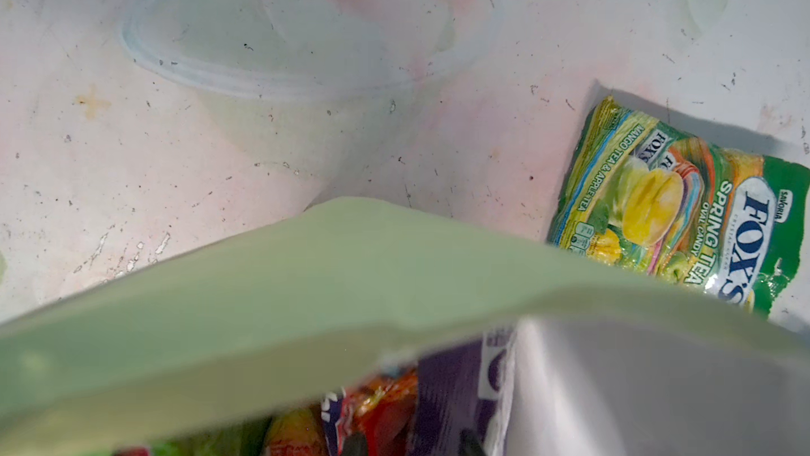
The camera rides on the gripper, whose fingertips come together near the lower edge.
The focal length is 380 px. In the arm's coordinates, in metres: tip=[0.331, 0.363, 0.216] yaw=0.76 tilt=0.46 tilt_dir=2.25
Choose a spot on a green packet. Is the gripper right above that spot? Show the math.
Green packet: at (678, 209)
Going straight down, the gripper lands at: (394, 297)
Offset right in the picture: about 0.197 m
Offset up in the picture: about 0.064 m
Picture right, in the arm's axes = (cos(yaw), sin(yaw)) = (cos(0.76), sin(0.76)) = (0.725, 0.689)
Picture up, in the arm's axes = (-sin(yaw), cos(yaw)) = (-0.689, 0.725)
Move = offset right * picture right + offset up * picture up = 0.197 * (0.725, 0.689) + 0.064 * (-0.689, 0.725) = (0.099, 0.182) m
New position = tip + move = (0.331, 0.363) + (0.099, 0.182) = (0.430, 0.545) m
Length of the move = sqrt(0.099^2 + 0.182^2) = 0.207 m
Lined up (within 0.02 m)? 0.207 >= 0.02, so no
